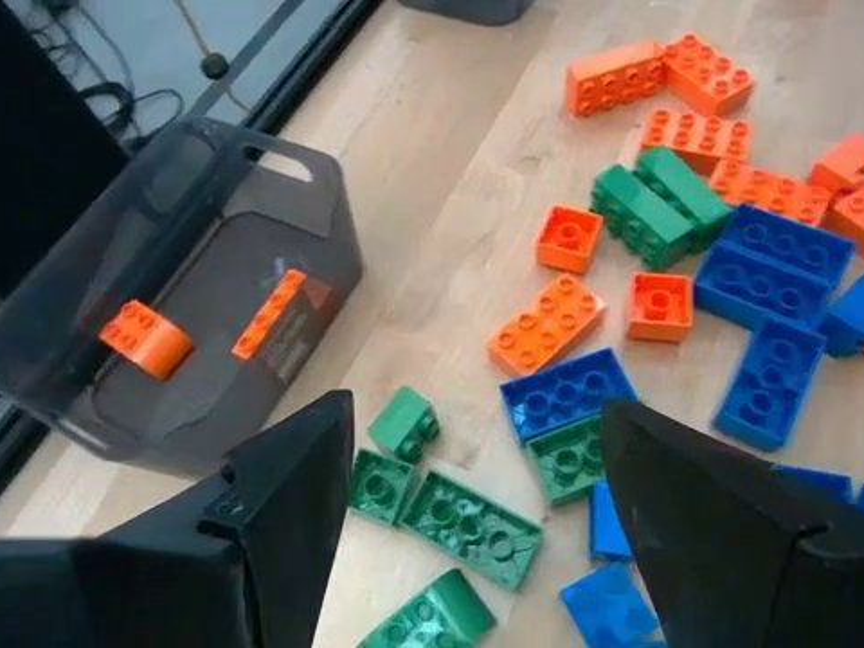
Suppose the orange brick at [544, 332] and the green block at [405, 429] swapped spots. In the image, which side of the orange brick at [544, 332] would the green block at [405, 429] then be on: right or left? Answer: right
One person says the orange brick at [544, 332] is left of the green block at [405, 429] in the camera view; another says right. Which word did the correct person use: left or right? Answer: right
